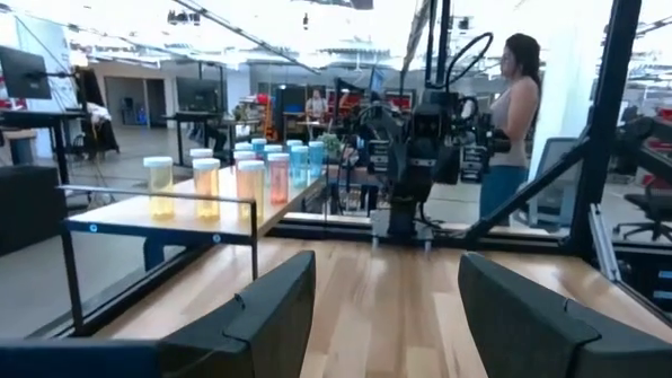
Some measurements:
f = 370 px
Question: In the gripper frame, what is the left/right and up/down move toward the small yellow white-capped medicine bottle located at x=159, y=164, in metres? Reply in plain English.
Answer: In gripper coordinates, pointing the fingers straight at the small yellow white-capped medicine bottle located at x=159, y=164 calls for a shift of 0.216 metres left and 0.031 metres down.

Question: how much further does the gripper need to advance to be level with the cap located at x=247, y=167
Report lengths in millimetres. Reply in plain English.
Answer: The fingertips would draw even with the cap located at x=247, y=167 after a forward move of 279 millimetres.

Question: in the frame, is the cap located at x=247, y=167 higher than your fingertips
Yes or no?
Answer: Yes.

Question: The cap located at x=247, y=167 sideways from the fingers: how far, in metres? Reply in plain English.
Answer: The horizontal offset in the image from the tool tip to the cap located at x=247, y=167 is 0.131 metres left.

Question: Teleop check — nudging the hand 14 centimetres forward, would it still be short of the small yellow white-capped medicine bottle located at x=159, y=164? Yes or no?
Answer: yes

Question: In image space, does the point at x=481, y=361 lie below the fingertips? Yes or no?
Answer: Yes.

